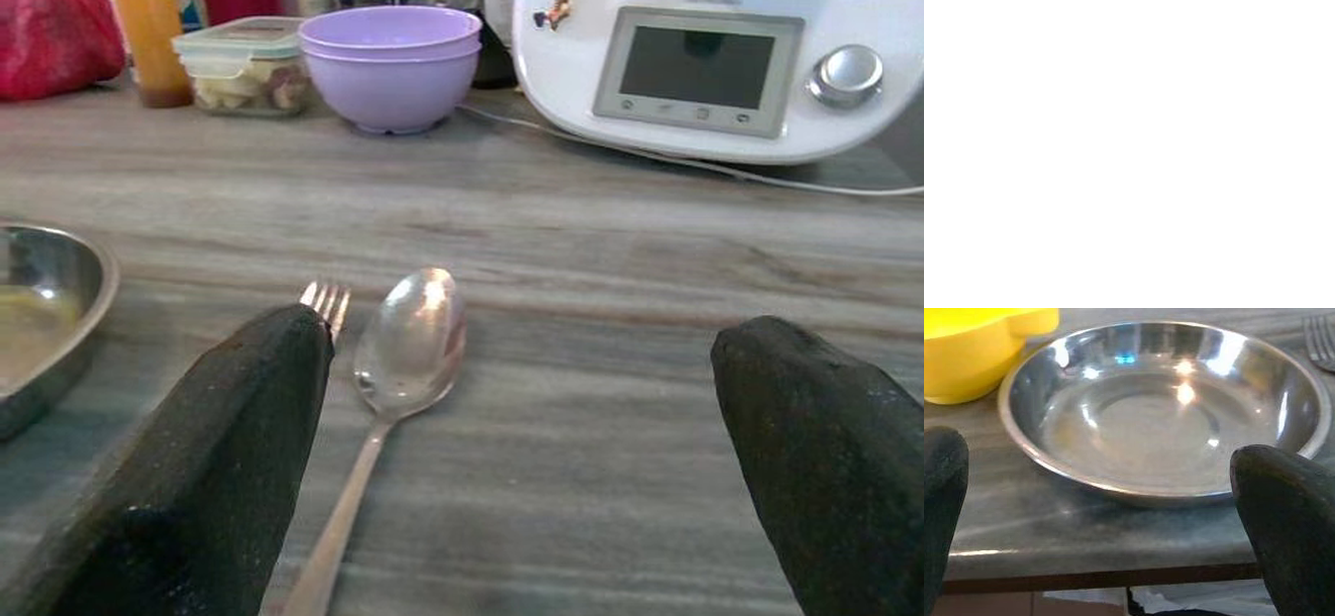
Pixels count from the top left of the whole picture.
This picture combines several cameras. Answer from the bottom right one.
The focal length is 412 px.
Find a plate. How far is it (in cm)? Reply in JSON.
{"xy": [1163, 407], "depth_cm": 24.7}
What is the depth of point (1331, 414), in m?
0.185
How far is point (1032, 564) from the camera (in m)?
0.183
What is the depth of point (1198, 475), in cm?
20.2
